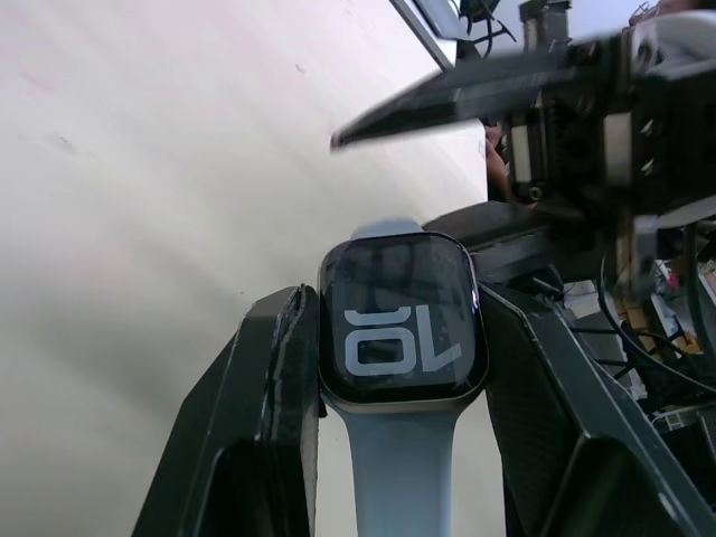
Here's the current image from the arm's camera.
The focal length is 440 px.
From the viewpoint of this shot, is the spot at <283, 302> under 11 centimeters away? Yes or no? Yes.
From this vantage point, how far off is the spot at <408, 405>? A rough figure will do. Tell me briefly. That's 8 centimeters.
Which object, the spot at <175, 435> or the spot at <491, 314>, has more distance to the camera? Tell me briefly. Looks like the spot at <491, 314>.
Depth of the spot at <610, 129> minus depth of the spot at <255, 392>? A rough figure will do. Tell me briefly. Depth difference is 5 centimeters.
